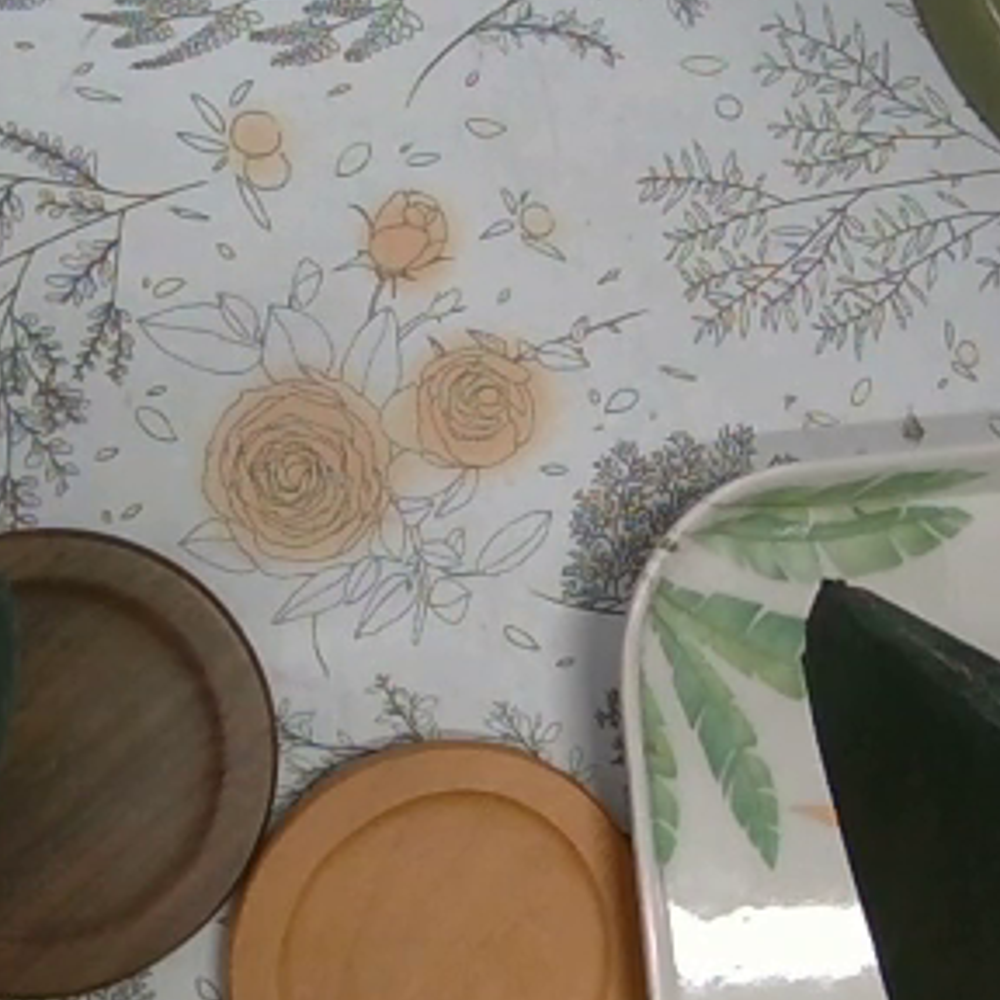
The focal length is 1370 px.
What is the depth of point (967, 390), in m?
0.323
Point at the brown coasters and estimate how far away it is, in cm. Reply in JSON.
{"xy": [435, 960], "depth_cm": 27.7}
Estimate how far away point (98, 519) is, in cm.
27.5
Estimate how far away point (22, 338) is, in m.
0.274
